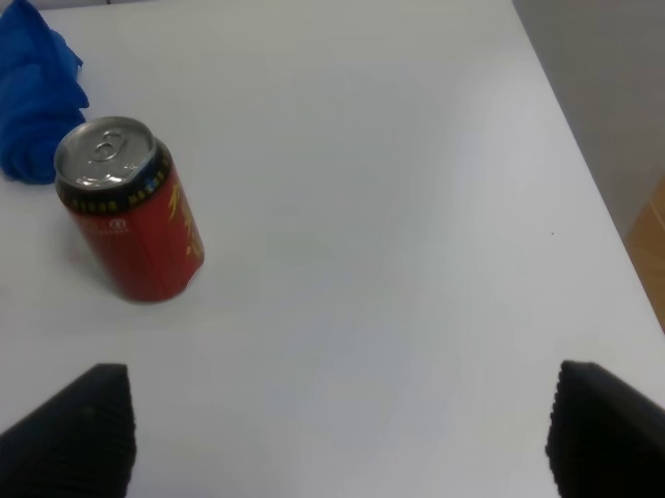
nearer the camera, the spot at pixel 522,138 or the spot at pixel 234,454: the spot at pixel 234,454
depth of the spot at pixel 390,121: 51.6 cm
farther of the spot at pixel 618,419 and the spot at pixel 52,45: the spot at pixel 52,45
the spot at pixel 284,205/the spot at pixel 310,87 farther from lens: the spot at pixel 310,87
